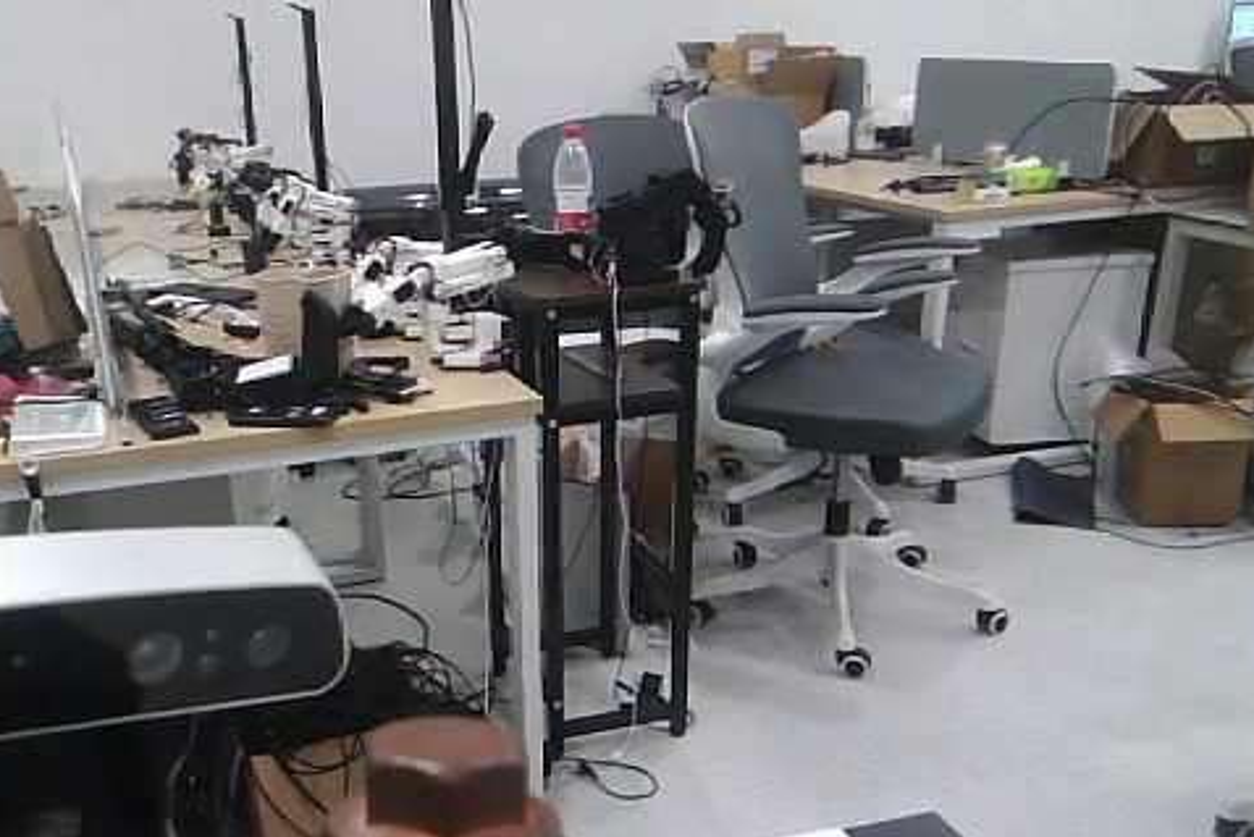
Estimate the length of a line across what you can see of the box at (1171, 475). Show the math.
Physical size: about 27.9 cm
Opposite edges: (1165, 524), (1180, 402)
Size in the image = sqrt((1180 - 1165)^2 + (524 - 402)^2) = 123 px
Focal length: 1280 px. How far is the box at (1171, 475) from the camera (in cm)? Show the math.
Distance from the camera = focal length * physical size / size in the image = 1280 * 27.9 / 123 = 290.3 cm
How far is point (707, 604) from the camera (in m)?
2.754
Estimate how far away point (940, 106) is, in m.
3.614
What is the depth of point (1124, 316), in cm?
326.5
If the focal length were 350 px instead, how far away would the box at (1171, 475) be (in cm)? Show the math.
Distance from the camera = focal length * physical size / size in the image = 350 * 27.9 / 123 = 79.4 cm
